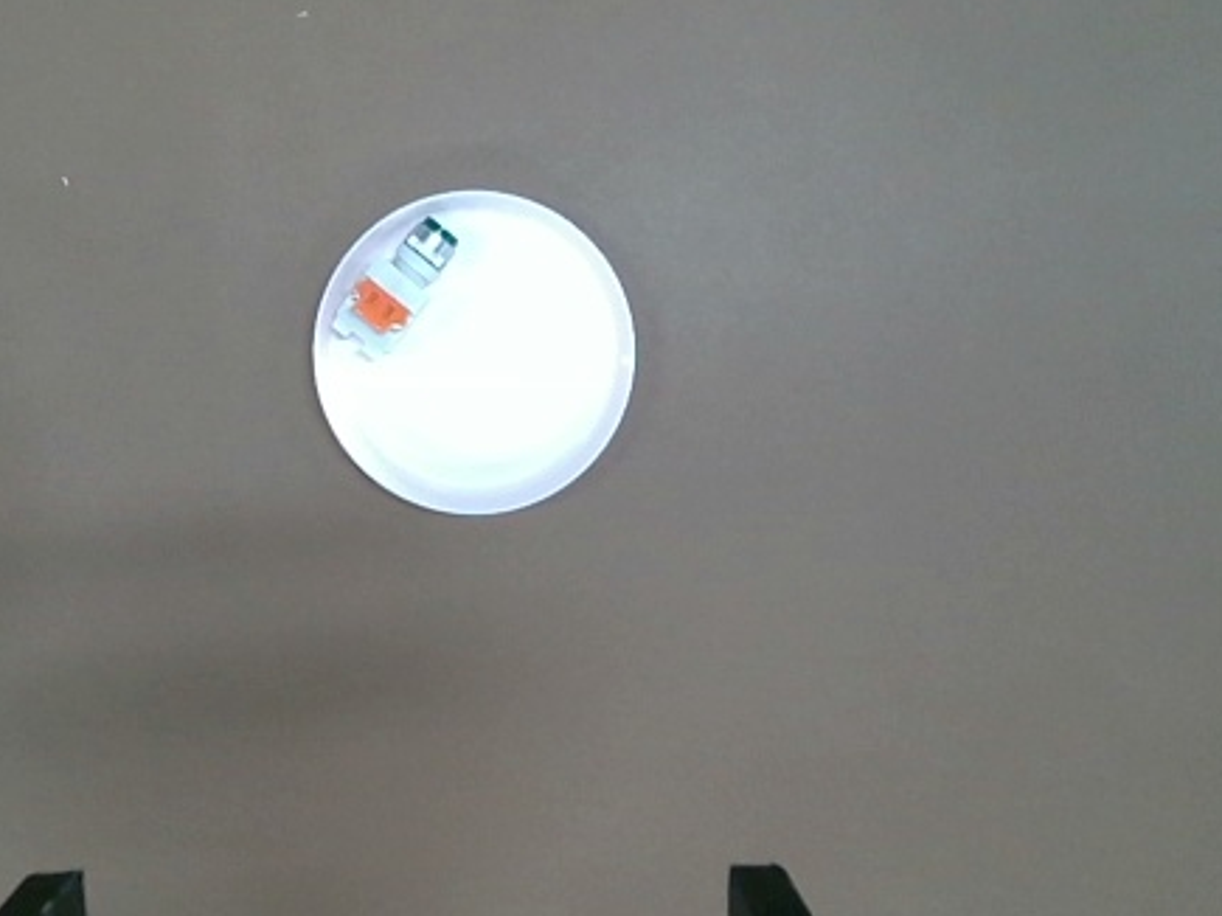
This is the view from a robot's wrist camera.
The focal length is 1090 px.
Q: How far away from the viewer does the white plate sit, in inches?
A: Looks like 25.2 in.
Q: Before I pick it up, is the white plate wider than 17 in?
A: no
